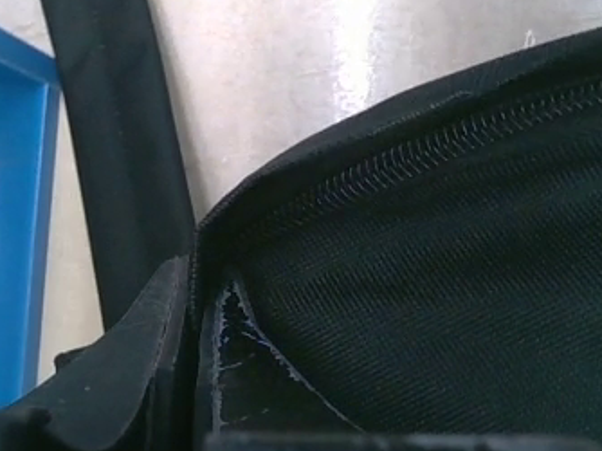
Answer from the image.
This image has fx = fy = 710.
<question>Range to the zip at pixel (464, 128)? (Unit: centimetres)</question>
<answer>Relative to the camera, the zip at pixel (464, 128) sits at a depth of 13.2 cm.</answer>
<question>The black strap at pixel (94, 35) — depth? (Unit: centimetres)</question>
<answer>From the lens, the black strap at pixel (94, 35) is about 28.5 cm away.</answer>
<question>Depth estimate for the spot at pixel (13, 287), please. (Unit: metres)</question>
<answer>The camera is separated from the spot at pixel (13, 287) by 0.279 m.</answer>
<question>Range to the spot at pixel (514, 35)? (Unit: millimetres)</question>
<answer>The depth of the spot at pixel (514, 35) is 267 mm.</answer>
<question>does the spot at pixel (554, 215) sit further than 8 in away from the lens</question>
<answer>No.</answer>
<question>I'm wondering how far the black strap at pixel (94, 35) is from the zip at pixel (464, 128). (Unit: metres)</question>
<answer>As the crow flies, the zip at pixel (464, 128) to the black strap at pixel (94, 35) is 0.203 m.</answer>
